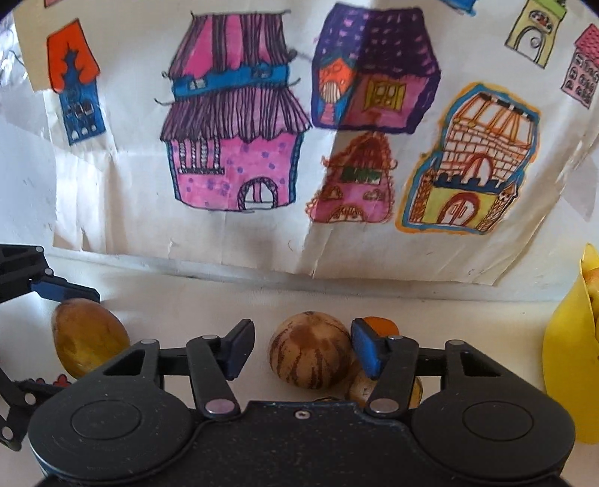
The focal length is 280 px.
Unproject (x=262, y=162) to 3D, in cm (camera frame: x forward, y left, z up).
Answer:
(13.6, 2.0, 4.9)

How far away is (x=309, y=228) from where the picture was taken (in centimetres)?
16.2

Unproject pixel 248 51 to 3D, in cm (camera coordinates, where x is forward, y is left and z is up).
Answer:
(9.5, 2.3, 8.9)

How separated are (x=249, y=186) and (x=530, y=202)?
189mm

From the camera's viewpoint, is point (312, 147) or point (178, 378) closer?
point (312, 147)

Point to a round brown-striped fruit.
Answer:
(311, 350)

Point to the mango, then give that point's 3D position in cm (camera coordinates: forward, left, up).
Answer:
(88, 341), at (12.0, 12.2, -4.7)

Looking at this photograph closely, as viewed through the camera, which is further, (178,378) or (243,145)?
(178,378)

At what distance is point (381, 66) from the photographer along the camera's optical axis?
9.7cm

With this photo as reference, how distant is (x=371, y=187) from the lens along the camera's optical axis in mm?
145

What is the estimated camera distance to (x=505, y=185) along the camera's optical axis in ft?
0.458

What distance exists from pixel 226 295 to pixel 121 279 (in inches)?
3.68

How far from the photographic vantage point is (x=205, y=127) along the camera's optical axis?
0.401 ft

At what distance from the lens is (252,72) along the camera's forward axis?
0.337 ft

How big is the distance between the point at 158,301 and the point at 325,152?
0.529ft

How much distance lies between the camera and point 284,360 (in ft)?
0.440

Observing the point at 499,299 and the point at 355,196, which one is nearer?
the point at 355,196

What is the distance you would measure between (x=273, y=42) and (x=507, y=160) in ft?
0.468

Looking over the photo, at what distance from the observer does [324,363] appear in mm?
131
